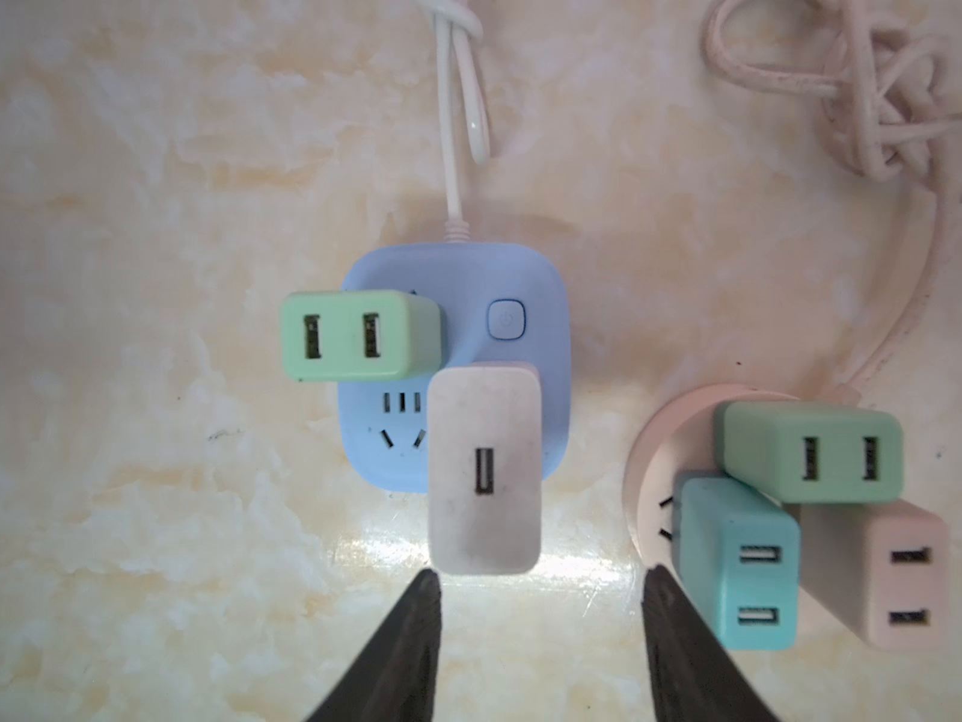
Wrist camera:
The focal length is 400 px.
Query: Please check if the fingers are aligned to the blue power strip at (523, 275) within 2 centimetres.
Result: no
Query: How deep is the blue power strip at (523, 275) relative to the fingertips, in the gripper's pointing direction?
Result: Around 102 millimetres forward.
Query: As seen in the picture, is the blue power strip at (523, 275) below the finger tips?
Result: No.
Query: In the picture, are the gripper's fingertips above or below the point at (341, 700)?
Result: In the picture, the gripper's fingertips are above the point at (341, 700).
